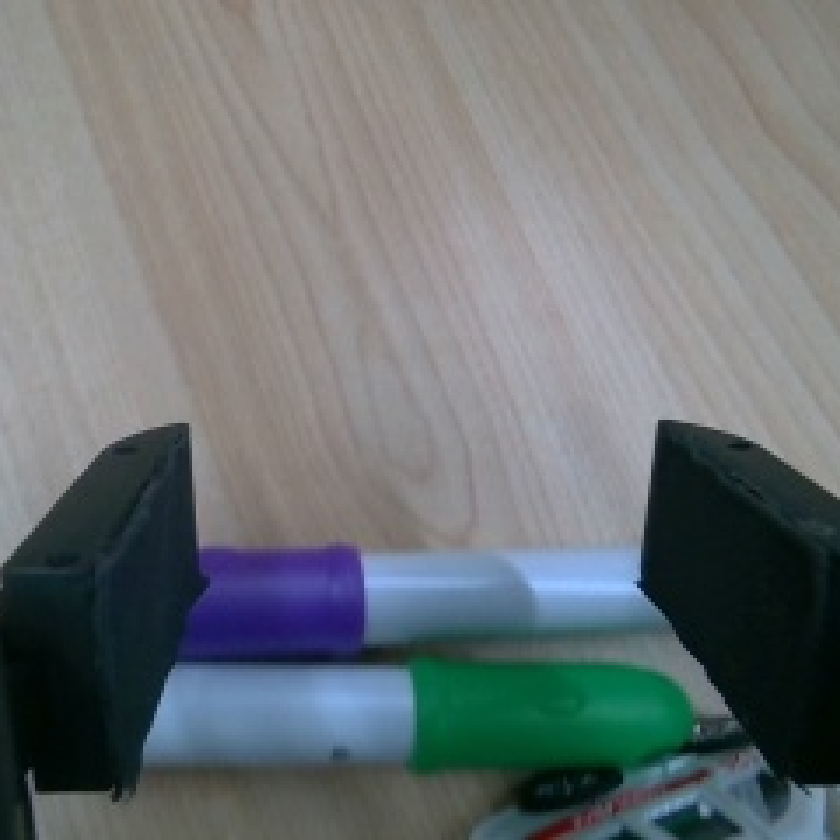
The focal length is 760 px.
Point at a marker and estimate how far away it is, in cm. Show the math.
Position in the image: (299, 603)
Opposite edges: (423, 555), (425, 639)
Apparent size = sqrt((425 - 423)^2 + (639 - 555)^2) = 84 px
True size: about 1.3 cm
Depth = focal length * true size / apparent size = 760 * 1.3 / 84 = 11.8 cm
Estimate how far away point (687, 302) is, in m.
0.160
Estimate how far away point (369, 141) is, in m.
0.158
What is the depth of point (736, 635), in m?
0.079
